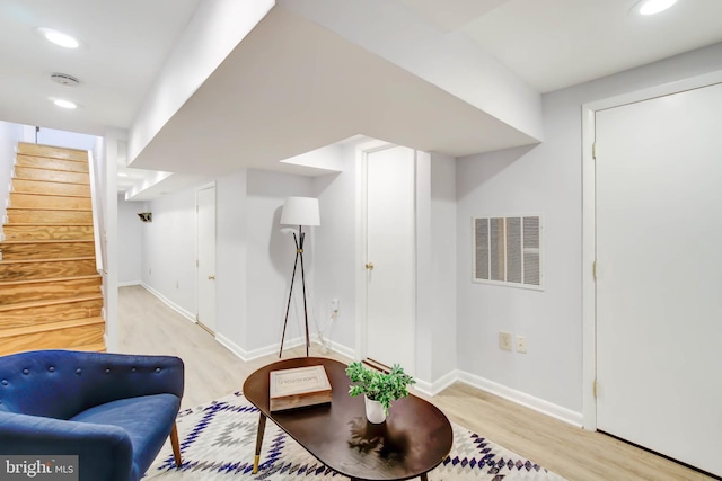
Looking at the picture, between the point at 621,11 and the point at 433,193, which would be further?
the point at 433,193

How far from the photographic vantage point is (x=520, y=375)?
2381 millimetres

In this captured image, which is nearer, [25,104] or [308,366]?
[308,366]

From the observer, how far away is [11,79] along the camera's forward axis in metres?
1.96

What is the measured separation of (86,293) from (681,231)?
4985 mm

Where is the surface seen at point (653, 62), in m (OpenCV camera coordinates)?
(1.65, -1.01, 1.80)

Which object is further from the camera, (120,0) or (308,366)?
(308,366)

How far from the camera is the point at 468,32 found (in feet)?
5.07

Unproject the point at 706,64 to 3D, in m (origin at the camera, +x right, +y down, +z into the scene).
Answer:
(1.80, -0.91, 1.66)

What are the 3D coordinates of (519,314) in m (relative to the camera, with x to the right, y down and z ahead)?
(1.18, 0.55, 2.37)

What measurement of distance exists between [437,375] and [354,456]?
155 centimetres

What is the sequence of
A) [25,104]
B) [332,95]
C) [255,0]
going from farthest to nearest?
1. [25,104]
2. [332,95]
3. [255,0]

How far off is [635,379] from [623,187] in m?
1.15

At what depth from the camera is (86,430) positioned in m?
1.05

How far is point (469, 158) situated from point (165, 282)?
19.3ft

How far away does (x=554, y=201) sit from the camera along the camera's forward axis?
2176 millimetres

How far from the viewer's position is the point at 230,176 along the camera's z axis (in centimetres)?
356

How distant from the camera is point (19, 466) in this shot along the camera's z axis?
1042 millimetres

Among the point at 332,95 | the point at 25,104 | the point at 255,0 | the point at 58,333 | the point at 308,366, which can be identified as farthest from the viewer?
the point at 58,333

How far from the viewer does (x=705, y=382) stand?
66.2 inches

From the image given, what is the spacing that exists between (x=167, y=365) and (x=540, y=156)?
269 centimetres

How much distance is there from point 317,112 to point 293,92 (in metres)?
0.25

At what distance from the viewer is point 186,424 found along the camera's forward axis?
2.14 meters
